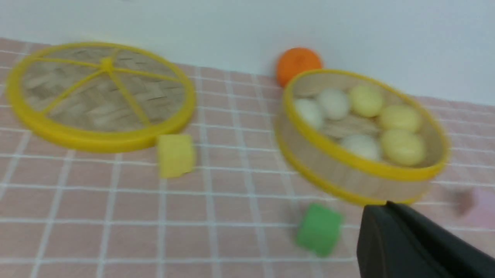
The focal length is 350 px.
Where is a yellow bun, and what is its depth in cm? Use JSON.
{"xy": [403, 144], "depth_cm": 45.9}
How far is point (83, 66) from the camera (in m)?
0.456
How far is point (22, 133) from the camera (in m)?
0.390
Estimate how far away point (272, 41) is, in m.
0.579
